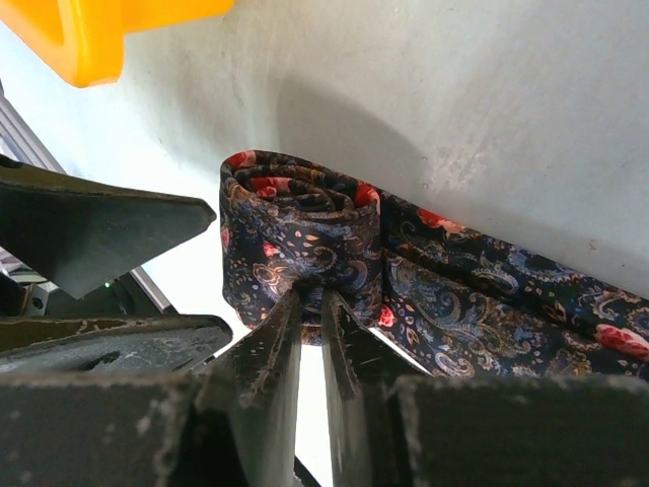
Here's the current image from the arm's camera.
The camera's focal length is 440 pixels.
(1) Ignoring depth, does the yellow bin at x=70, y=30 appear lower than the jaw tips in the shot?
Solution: No.
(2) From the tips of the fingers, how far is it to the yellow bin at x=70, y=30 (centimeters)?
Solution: Looks like 10.2 cm.
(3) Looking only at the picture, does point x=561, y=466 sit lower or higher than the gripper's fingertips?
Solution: Point x=561, y=466 is lower in the picture.
